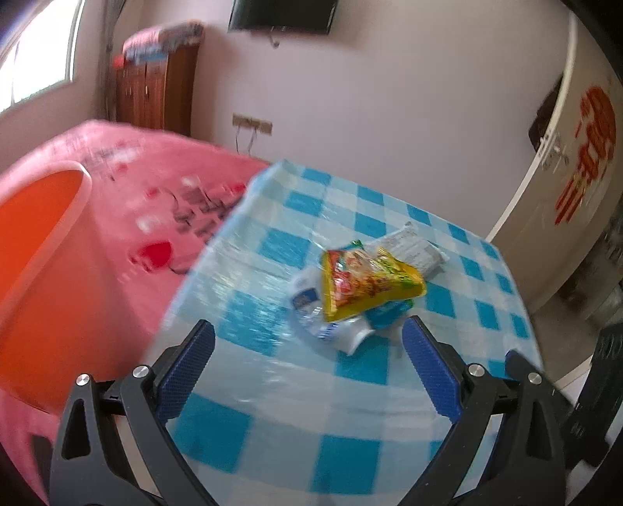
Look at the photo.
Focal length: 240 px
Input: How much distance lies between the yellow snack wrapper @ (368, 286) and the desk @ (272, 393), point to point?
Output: 0.129m
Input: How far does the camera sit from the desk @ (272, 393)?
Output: 0.171m
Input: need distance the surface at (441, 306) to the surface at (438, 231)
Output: 0.210m
